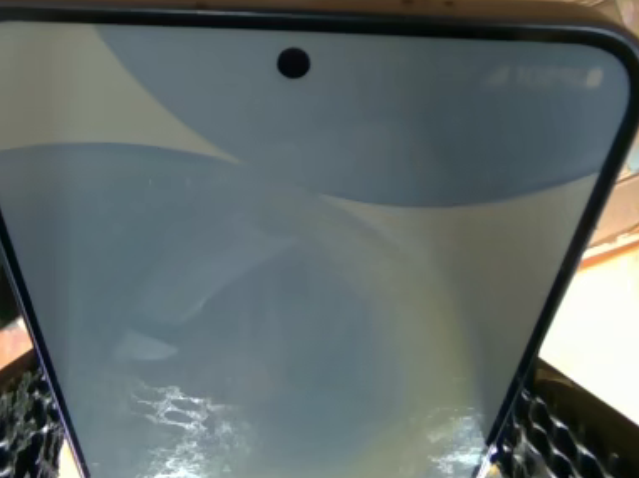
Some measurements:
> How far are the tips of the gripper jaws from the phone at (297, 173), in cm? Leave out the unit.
4.6
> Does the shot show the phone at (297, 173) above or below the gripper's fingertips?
above
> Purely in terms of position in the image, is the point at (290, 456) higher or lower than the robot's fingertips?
lower
